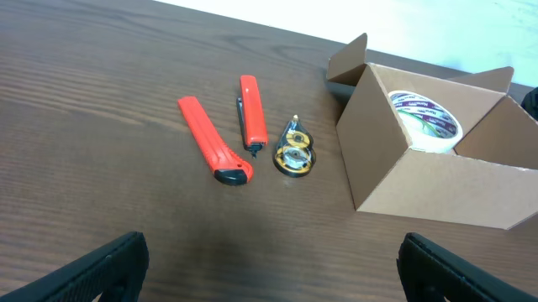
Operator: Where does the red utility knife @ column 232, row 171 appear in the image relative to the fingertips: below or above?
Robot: above
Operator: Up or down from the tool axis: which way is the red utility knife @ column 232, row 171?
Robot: down
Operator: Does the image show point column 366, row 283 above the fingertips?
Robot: no
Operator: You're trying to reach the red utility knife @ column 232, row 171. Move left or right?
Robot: left
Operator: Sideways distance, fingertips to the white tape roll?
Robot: right by 18.1 centimetres
